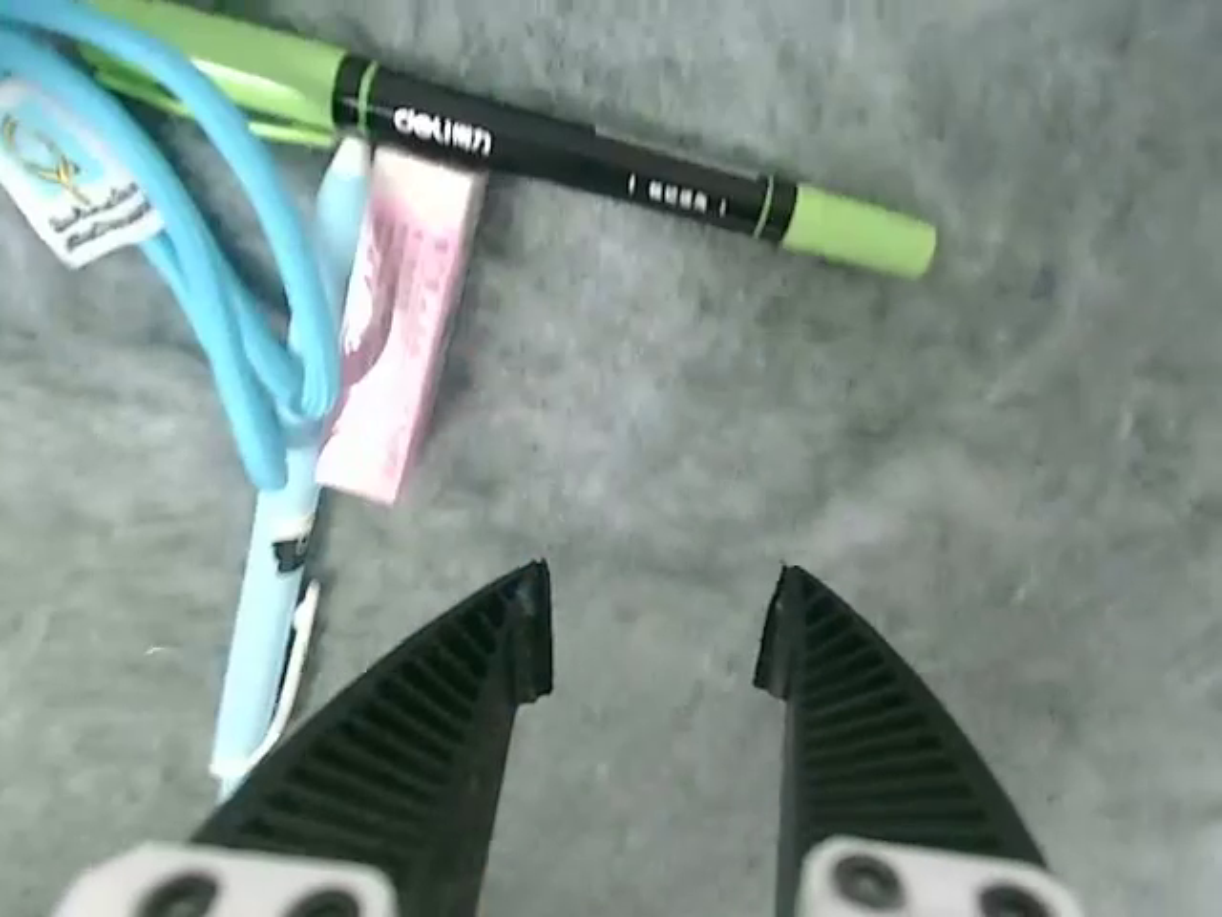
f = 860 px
### Could you tell me how far apart the green-and-black marker pen at (x=575, y=155) and the slim pale-blue plastic pen at (x=270, y=612) really are, in centimetres? Roughly is fine.
The actual distance between the green-and-black marker pen at (x=575, y=155) and the slim pale-blue plastic pen at (x=270, y=612) is close to 12 centimetres.

### Could you tell me whether the small pink block eraser would fit into a gap 4.4 centimetres wide?
yep

### Can you tell me whether the slim pale-blue plastic pen at (x=270, y=612) or the green-and-black marker pen at (x=575, y=155) is closer to the camera?
Between the slim pale-blue plastic pen at (x=270, y=612) and the green-and-black marker pen at (x=575, y=155), the one that comes first in depth is the green-and-black marker pen.

### Say the depth of the small pink block eraser. (Unit: centimetres) Roughly is fine.
The camera's distance to the small pink block eraser comes out to 16 centimetres.

